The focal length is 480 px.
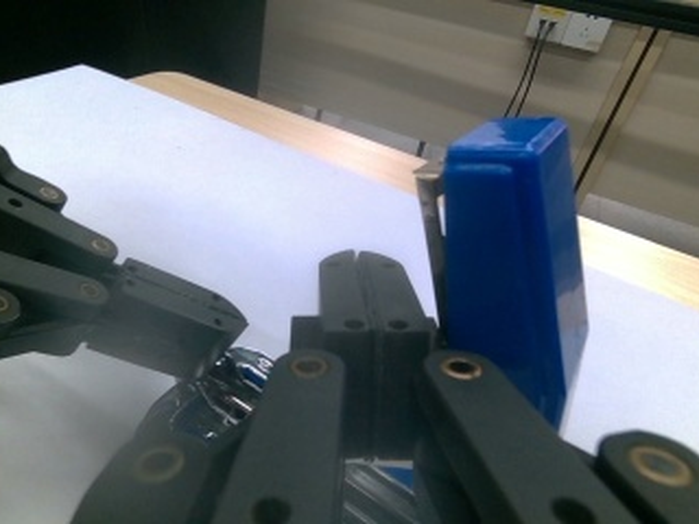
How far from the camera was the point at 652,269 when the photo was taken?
0.325 metres

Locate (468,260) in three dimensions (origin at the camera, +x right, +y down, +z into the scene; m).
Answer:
(0.017, 0.000, 0.071)

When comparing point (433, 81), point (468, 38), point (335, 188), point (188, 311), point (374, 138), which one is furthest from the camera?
point (374, 138)

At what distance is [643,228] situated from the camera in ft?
4.295

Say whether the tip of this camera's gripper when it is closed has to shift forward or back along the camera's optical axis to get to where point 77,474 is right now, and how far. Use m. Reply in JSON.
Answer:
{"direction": "forward", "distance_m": 0.031}

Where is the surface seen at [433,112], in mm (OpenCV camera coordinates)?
(238, -429, 1379)

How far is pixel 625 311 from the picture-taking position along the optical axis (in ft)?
0.823

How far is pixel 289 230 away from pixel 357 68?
4.195ft

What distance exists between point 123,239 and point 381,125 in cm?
131.6

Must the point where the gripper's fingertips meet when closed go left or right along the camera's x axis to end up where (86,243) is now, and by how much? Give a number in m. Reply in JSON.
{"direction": "left", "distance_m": 0.073}

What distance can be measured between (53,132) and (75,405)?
0.237 metres

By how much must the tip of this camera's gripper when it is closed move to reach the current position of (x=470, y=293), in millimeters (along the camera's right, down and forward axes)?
(17, -4, -40)

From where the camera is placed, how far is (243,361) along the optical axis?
0.165 meters

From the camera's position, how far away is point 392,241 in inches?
10.62

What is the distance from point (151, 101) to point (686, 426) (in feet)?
1.310

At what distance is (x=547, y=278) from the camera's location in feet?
0.225

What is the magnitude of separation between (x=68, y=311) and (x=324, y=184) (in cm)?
21.8

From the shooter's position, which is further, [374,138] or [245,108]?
[374,138]

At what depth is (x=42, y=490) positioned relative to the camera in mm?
138

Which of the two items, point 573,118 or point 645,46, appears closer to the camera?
point 645,46

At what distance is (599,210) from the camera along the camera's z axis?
4.387 ft

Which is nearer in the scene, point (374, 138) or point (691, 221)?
point (691, 221)

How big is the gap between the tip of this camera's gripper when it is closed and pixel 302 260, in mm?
136

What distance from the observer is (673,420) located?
20.0 centimetres

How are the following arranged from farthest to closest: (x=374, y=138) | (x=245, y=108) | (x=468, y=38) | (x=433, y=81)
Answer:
(x=374, y=138) > (x=433, y=81) > (x=468, y=38) > (x=245, y=108)

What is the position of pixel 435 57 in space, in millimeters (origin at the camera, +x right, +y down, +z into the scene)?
(232, -555, 1305)

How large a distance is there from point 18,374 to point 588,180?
1403mm
